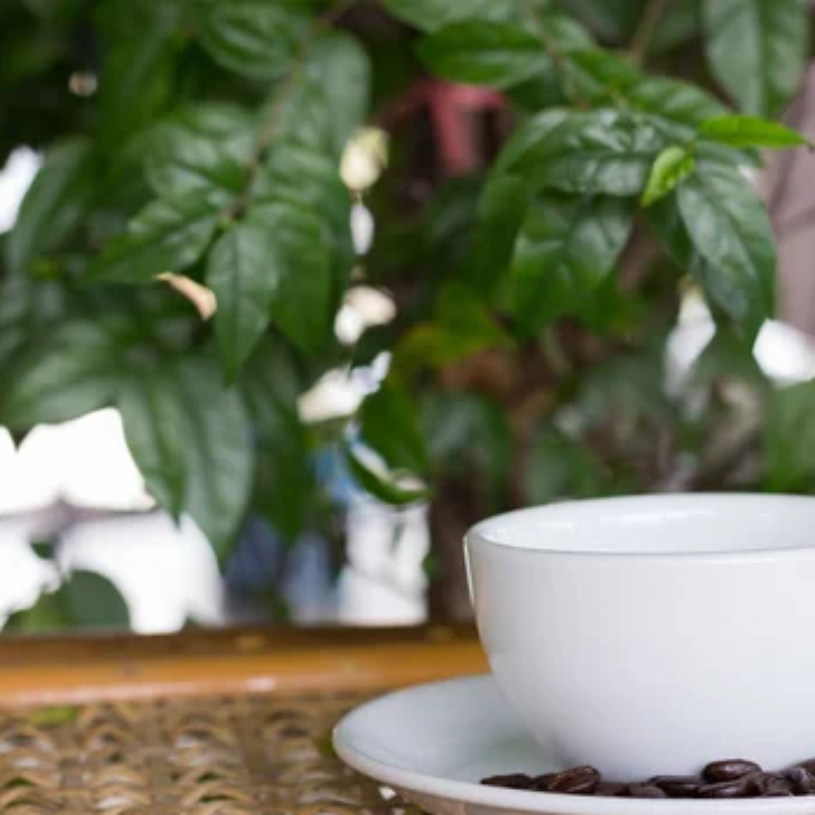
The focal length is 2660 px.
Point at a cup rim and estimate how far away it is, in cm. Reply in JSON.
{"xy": [694, 498], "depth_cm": 64.7}
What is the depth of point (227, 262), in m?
0.70
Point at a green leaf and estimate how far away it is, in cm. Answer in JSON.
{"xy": [729, 239], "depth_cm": 65.2}
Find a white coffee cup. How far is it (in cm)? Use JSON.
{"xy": [718, 627], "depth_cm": 56.0}
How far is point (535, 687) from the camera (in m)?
0.58
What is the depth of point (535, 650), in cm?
57.9
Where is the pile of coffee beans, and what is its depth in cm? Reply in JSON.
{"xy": [785, 781], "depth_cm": 56.8}
